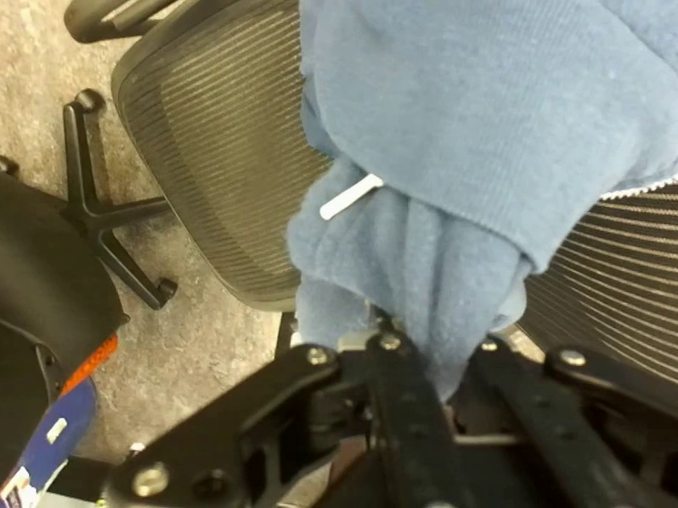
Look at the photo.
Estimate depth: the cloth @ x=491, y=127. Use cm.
Maybe 12.3 cm.
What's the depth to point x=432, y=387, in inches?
Around 4.1 in.
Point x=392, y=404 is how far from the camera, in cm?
9.8 cm, roughly.
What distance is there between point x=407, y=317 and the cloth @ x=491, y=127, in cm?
About 5.0 cm.
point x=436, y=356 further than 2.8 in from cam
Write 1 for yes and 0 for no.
1
